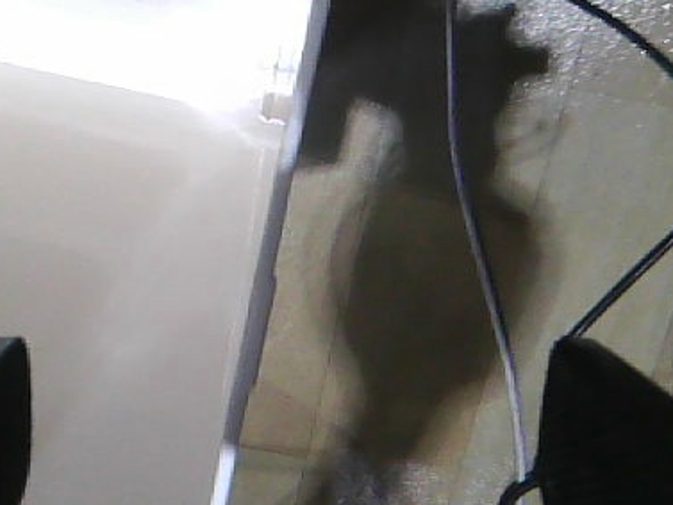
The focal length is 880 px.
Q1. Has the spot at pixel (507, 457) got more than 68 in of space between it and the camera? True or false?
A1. False.

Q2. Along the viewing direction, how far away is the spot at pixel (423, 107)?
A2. Approx. 64 cm.

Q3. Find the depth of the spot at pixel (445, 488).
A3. Approx. 75 cm.

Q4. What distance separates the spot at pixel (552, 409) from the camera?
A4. Approx. 12 cm.

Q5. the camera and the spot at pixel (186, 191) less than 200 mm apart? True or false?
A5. False.

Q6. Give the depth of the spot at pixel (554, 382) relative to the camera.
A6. Approx. 12 cm.

